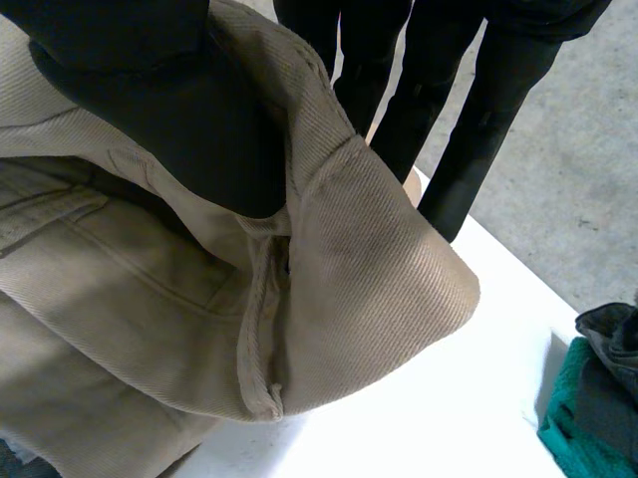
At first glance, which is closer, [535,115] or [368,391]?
[368,391]

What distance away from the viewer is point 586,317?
427mm

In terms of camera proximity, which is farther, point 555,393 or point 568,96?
point 568,96

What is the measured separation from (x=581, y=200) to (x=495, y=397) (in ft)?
1.378

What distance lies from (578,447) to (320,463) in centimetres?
22.1

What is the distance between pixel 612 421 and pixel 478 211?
1.415ft

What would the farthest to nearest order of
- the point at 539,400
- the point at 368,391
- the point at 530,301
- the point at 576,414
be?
1. the point at 530,301
2. the point at 539,400
3. the point at 576,414
4. the point at 368,391

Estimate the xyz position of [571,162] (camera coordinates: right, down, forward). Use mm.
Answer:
(381, -109, 579)

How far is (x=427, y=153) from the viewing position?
2.207 feet

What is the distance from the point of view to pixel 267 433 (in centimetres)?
18.1

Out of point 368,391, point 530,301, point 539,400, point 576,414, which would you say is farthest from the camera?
point 530,301

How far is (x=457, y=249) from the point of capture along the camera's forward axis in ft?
1.633

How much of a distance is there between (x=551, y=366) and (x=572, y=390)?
11.0 centimetres

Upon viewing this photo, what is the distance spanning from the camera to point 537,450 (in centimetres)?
29.0

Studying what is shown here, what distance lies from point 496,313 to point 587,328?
88 millimetres

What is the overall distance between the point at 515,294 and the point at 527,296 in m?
0.036

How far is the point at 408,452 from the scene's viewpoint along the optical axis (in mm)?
221

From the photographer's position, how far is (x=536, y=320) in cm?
48.3

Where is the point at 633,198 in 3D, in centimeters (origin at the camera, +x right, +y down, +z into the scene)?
(45.5, -5.3, 55.6)

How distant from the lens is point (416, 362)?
282 mm

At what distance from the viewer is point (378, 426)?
0.222m

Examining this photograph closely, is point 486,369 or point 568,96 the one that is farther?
point 568,96

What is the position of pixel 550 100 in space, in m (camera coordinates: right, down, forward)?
(0.345, -0.199, 0.570)
